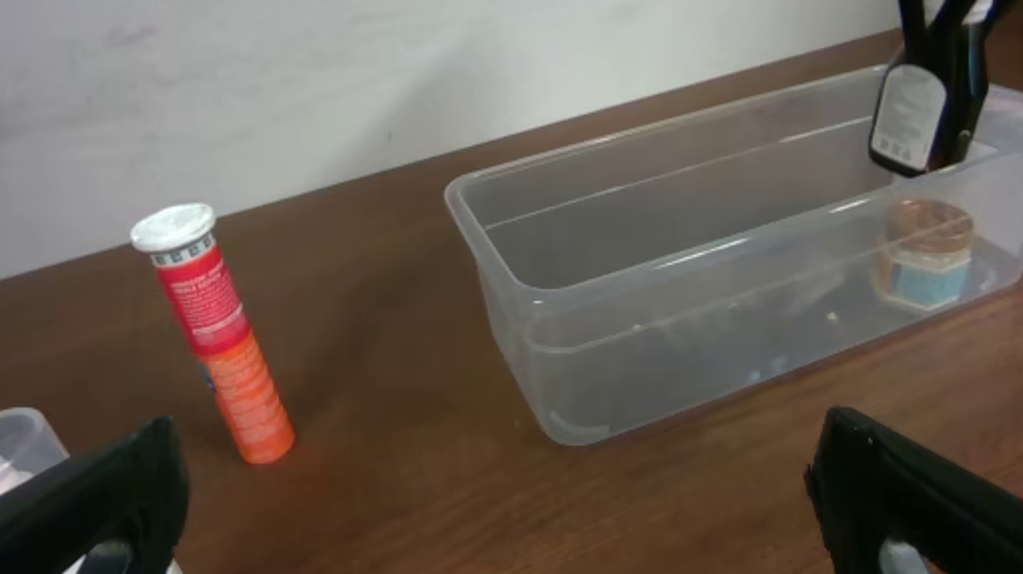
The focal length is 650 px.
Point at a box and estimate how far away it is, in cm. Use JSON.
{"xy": [674, 265], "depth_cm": 27.2}
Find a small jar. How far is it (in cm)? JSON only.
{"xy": [925, 253], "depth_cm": 33.3}
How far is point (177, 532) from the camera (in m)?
0.093
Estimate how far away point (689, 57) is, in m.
0.745
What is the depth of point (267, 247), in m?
0.545
